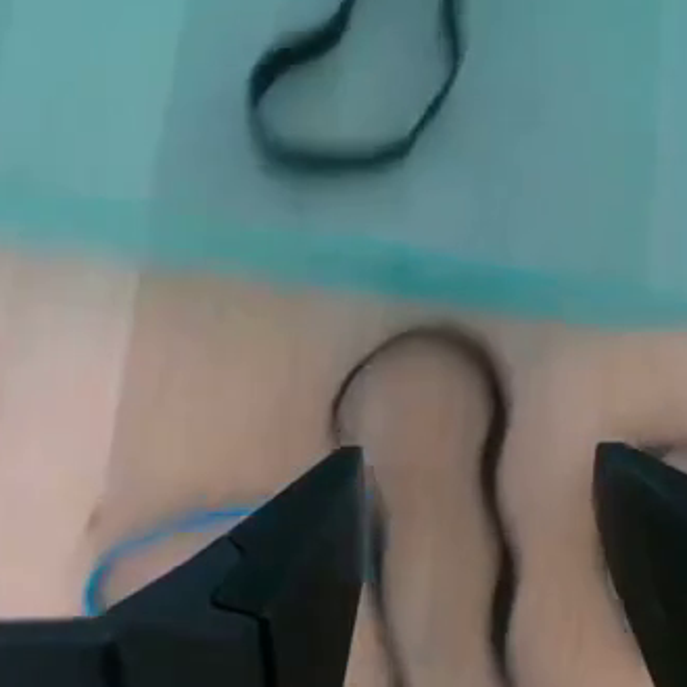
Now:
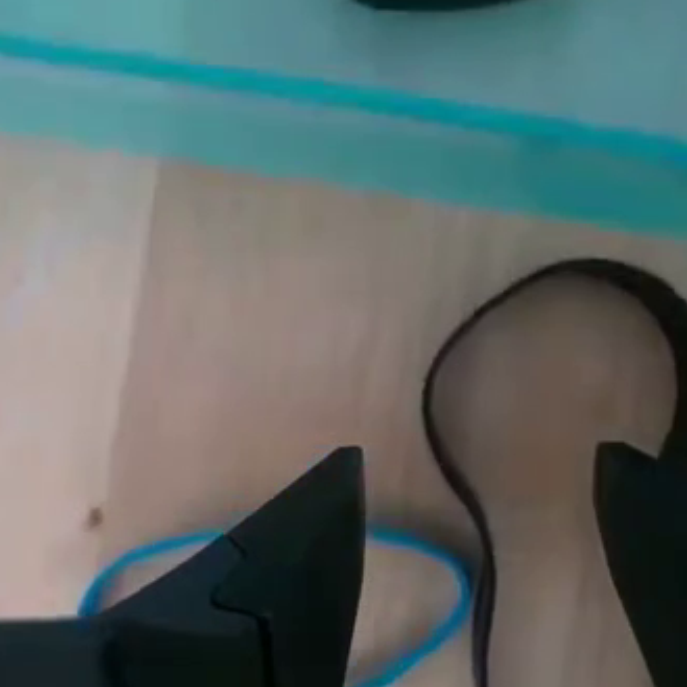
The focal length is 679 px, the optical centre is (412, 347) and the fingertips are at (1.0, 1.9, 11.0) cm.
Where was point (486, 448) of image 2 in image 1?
[374, 451]
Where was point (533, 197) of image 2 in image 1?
[392, 288]
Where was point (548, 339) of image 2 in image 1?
[408, 378]
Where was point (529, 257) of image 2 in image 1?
[393, 324]
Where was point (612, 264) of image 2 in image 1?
[446, 327]
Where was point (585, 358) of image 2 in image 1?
[431, 390]
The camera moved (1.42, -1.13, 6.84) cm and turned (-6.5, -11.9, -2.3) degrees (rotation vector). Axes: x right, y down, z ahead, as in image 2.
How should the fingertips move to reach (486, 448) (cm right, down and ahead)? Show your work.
Same point in image 1: (374, 451)
Lens distortion: small
With the camera's turn undone = (374, 451) rotated by (6.5, 11.9, 2.3) degrees = (513, 375)
Shift in y = 375 - 448 = -73 px
Pixels from centre = 375 - 347 = 28 px
Depth = (focal length · move down - pixels from centre · move ahead) / shift = (679 · (-1.13) - 28 · 6.84) / (-73) = (-767.27 - 191.52) / (-73) = -958.79 / (-73) = 13.1 cm
Right of the camera = (x - centre x) · depth / focal length = (486 - 412) · 13.1 / 679 = 1.4 cm
Down from the camera = (y - centre y) · depth / focal length = (448 - 347) · 13.1 / 679 = 1.9 cm
From the fingertips = (right, down, depth) - fingertips = (1.4, 1.9, 13.1) - (1.0, 1.9, 11.0) = (0.4, 0.0, 2.1) cm
Between the fingers? no
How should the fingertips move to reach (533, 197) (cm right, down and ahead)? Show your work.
Same point in image 1: (392, 288)
Lens distortion: small, but the parallax is too slight for a reliable depth
Depth by eye ≈ 12.9 cm
Right of the camera = (x - centre x) · depth / focal length = (533 - 412) · 12.9 / 679 = 2.3 cm
Down from the camera = (y - centre y) · depth / focal length = (197 - 347) · 12.9 / 679 = -2.8 cm
From the fingertips = (right, down, depth) - fingertips = (2.3, -2.8, 12.9) - (1.0, 1.9, 11.0) = (1.3, -4.7, 1.9) cm
Between the fingers? no
